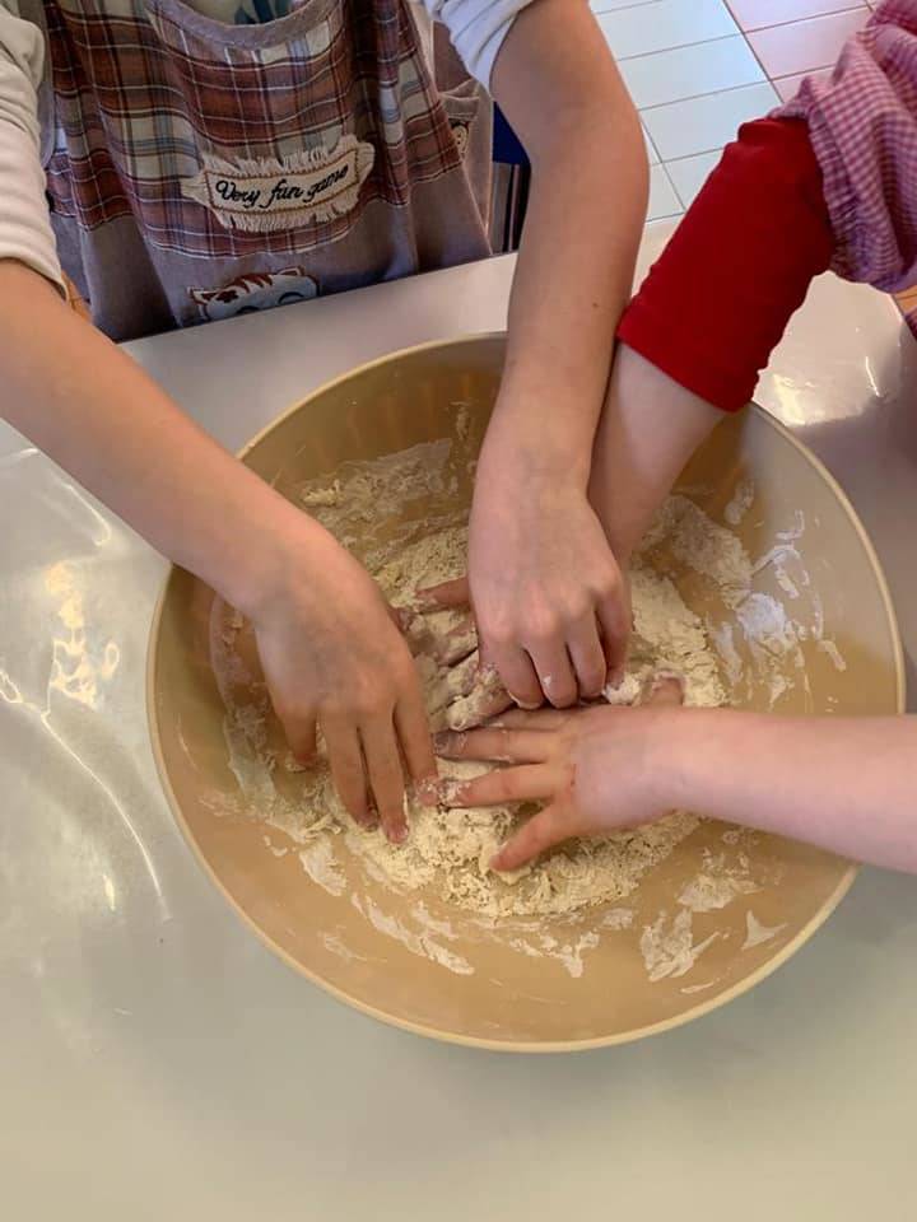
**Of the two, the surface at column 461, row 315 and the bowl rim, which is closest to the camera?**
The closer one is the bowl rim.

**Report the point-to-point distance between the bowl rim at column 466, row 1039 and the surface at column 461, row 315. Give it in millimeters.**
Close to 454 millimetres.

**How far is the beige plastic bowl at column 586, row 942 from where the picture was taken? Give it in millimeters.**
Depth: 776 millimetres.

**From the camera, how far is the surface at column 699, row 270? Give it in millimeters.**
It's 748 millimetres away.

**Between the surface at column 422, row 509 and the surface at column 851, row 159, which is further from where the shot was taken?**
My answer is the surface at column 422, row 509.

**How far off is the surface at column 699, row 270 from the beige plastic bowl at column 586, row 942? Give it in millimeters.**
They're about 359 millimetres apart.

